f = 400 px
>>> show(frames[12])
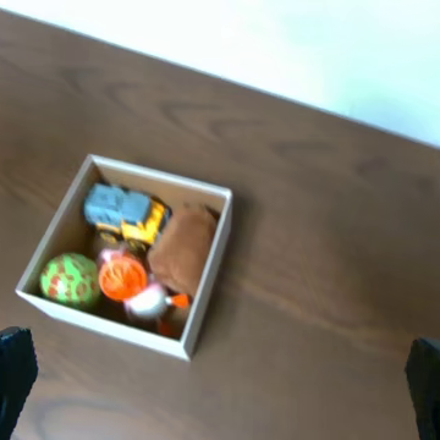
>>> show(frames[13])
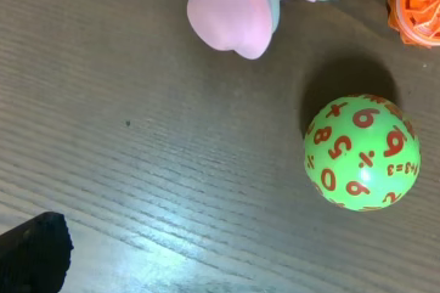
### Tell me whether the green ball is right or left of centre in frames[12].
left

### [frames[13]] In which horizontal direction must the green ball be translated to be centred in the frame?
left

